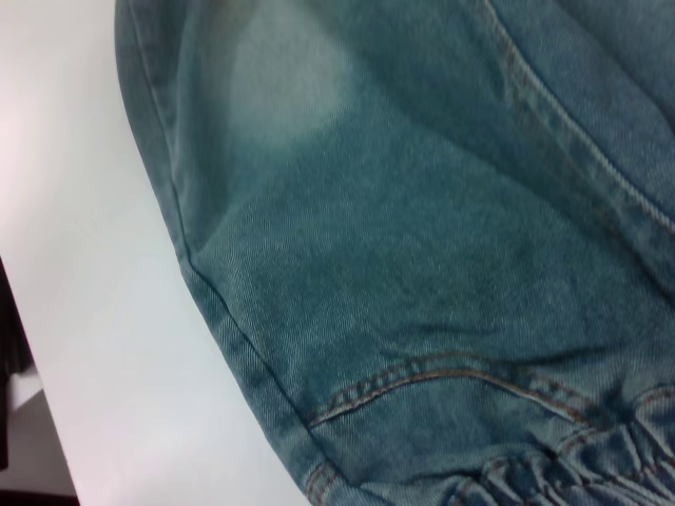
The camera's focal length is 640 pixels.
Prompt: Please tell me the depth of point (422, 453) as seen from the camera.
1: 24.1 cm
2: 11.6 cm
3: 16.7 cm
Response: 1: 24.1 cm

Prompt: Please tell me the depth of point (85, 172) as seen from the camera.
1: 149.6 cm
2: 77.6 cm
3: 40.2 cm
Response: 3: 40.2 cm

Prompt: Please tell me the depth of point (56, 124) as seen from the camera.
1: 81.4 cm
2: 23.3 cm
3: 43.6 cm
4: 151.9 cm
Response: 3: 43.6 cm

